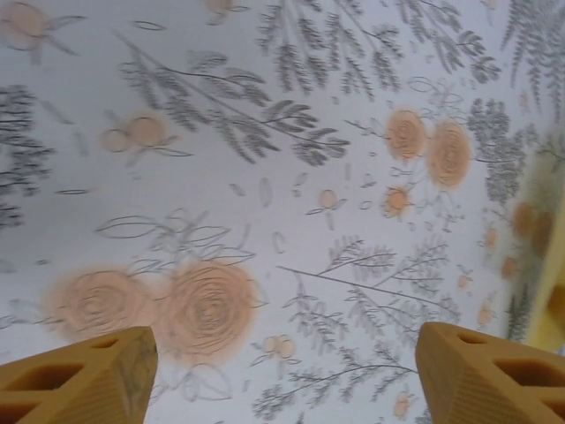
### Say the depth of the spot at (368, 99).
182 millimetres from the camera.

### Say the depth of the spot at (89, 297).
127 millimetres from the camera.

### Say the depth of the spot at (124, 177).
129 millimetres from the camera.

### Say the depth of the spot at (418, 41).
195 millimetres from the camera.

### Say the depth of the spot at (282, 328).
170 millimetres from the camera.

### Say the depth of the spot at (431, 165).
211 millimetres from the camera.

